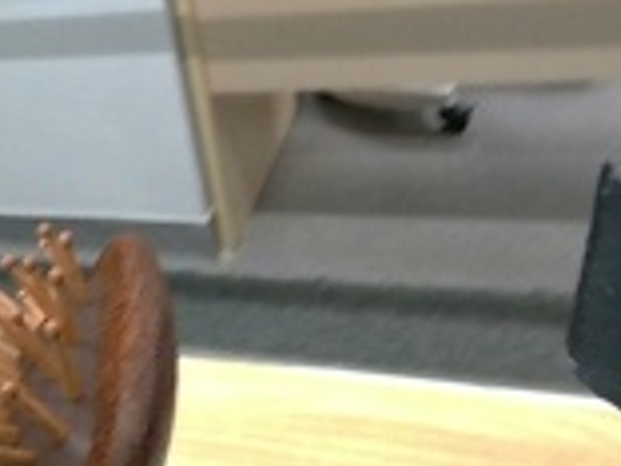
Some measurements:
The distance between the lens and the spot at pixel 280,189 is 5.9 ft.
The distance between the lens and the spot at pixel 93,93 is 4.8 ft.
The distance between the lens and the spot at pixel 336,452 is 1.4 ft.
The distance between the lens and the spot at pixel 396,244 is 5.3 ft.
The distance between the lens and the spot at pixel 133,225 is 5.2 ft.
The distance between the lens and the spot at pixel 491,49 is 4.4 ft.
